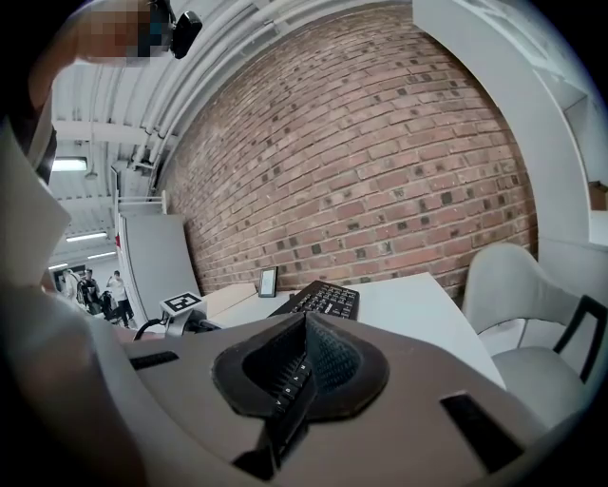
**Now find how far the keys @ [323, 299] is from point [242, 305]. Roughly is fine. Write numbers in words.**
fifty centimetres

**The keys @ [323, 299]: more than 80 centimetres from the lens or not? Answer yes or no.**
no

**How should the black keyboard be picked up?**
Grip it gently by its edges so no keys get pressed.

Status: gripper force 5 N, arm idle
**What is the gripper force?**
5 N.

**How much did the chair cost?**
I can't tell from the photo.

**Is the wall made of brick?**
Yes, it's brick.

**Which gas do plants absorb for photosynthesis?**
Carbon dioxide.

